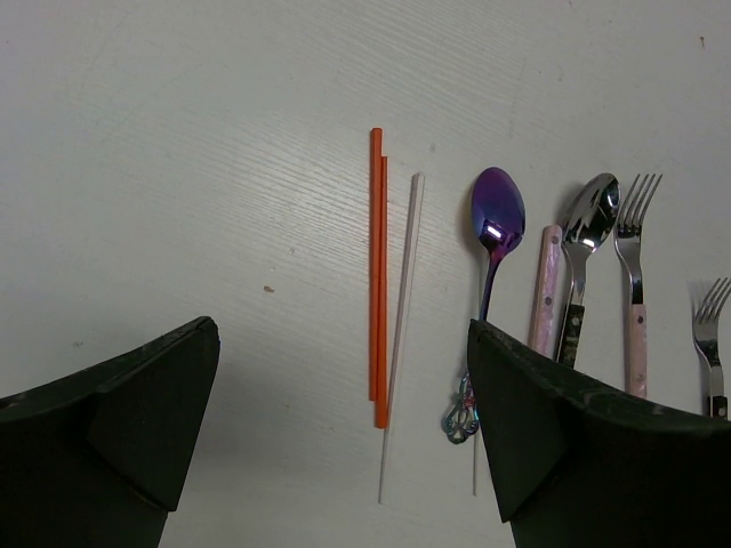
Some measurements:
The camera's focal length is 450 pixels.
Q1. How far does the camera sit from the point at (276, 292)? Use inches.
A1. ~11.7 in

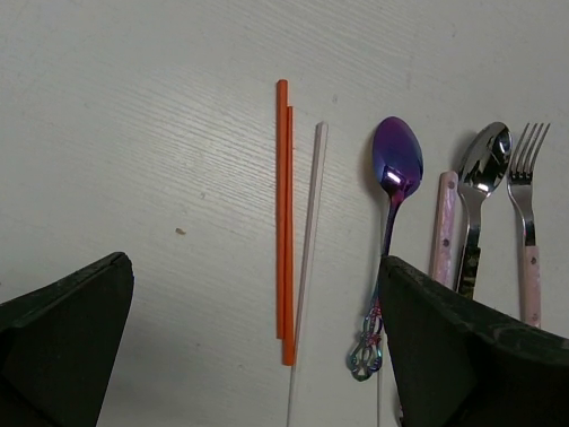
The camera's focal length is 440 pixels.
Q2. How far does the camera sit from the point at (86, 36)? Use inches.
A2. ~11.6 in

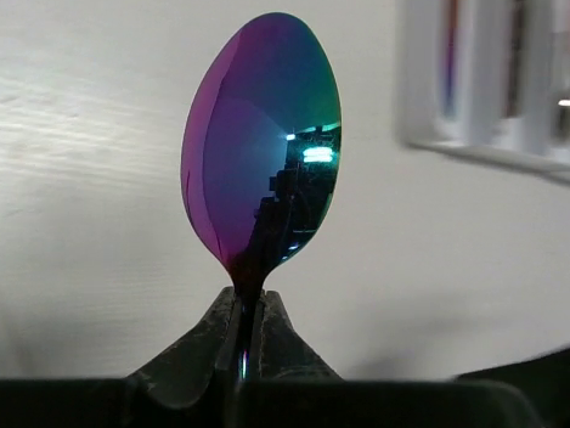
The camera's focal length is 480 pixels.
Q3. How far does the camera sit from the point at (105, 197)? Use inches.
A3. ~9.7 in

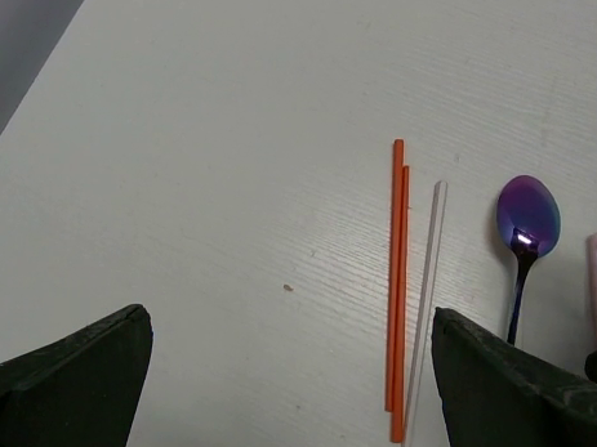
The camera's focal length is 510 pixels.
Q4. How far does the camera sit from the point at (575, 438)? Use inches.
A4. ~2.6 in

